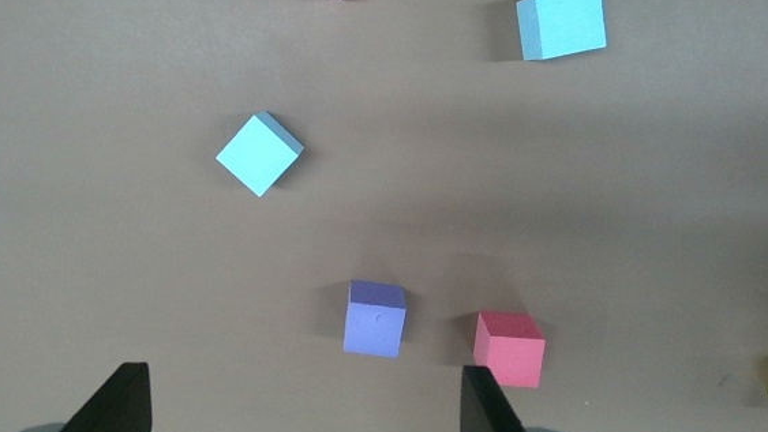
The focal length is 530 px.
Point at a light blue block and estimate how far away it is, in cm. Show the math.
Position in the image: (259, 153)
Opposite edges: (239, 132), (282, 172)
Span in the image = sqrt((282 - 239)**2 + (172 - 132)**2) = 59 px
Actual span ~ 5.8 cm
Depth = focal length * actual span / span in the image = 530 * 5.8 / 59 = 52.1 cm
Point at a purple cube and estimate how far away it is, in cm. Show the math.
Position in the image: (378, 307)
Opposite edges: (371, 355), (379, 283)
Span in the image = sqrt((379 - 371)**2 + (355 - 283)**2) = 72 px
Actual span ~ 8.0 cm
Depth = focal length * actual span / span in the image = 530 * 8.0 / 72 = 58.9 cm
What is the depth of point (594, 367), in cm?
63.7
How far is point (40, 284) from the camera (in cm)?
64.1
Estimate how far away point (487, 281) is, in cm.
61.6
